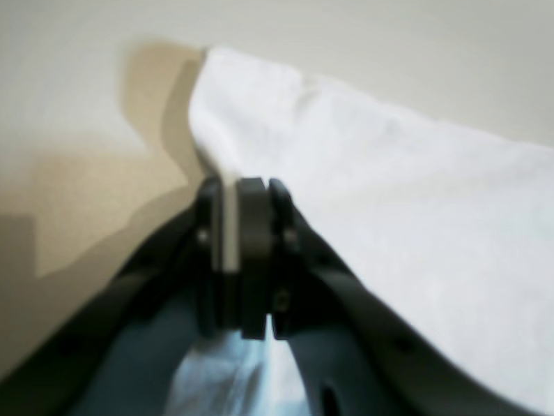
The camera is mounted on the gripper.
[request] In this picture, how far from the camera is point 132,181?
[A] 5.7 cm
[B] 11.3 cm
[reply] [B] 11.3 cm
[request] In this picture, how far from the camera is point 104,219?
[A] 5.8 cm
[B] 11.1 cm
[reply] [B] 11.1 cm
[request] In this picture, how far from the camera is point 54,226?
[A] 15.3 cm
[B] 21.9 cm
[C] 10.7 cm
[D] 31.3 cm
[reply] [C] 10.7 cm
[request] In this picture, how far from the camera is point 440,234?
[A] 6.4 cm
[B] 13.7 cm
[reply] [B] 13.7 cm
